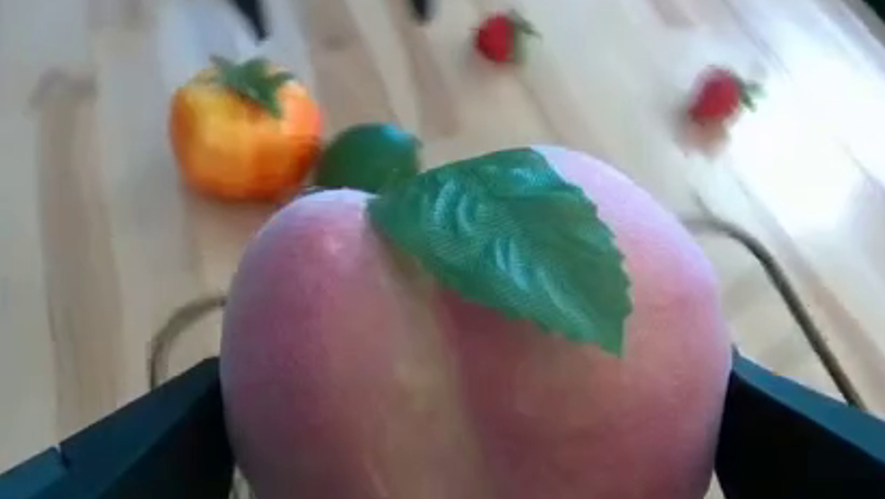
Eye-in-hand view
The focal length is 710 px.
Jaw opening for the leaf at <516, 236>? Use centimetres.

3.2 centimeters

